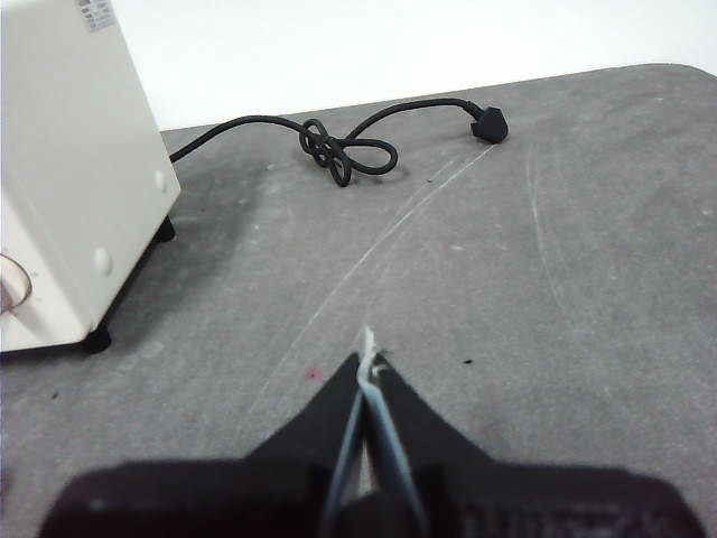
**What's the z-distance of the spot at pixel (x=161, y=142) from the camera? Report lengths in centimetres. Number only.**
43

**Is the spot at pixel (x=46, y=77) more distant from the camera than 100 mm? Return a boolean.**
true

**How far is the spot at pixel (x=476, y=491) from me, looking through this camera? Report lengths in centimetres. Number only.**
5

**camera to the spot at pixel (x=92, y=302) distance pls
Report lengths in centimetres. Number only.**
31

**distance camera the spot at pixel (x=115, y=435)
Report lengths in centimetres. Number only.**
27

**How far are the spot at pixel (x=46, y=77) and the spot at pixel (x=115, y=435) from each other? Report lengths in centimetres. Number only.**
20

